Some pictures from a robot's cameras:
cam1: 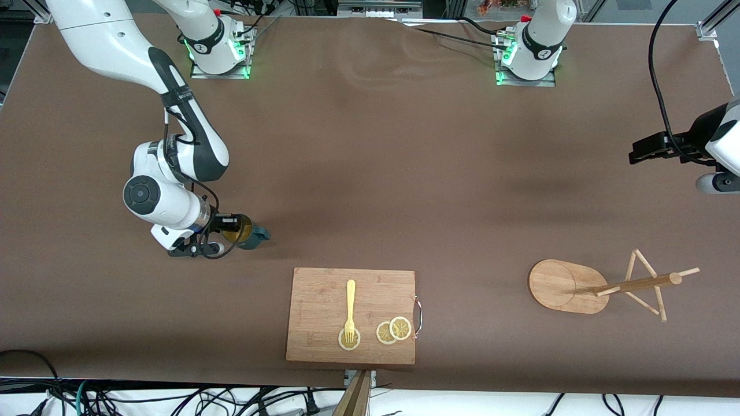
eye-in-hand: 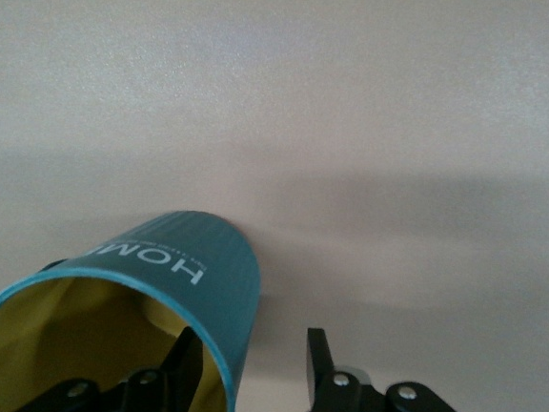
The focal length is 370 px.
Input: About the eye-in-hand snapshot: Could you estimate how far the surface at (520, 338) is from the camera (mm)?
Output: 194 millimetres
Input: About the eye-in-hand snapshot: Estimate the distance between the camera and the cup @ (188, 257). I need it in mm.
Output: 136 millimetres
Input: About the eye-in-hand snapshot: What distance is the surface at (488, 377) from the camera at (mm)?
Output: 200 millimetres
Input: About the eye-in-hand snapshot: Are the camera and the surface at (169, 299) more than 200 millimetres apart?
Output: no
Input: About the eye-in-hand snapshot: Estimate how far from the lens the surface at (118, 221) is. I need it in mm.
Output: 201 millimetres
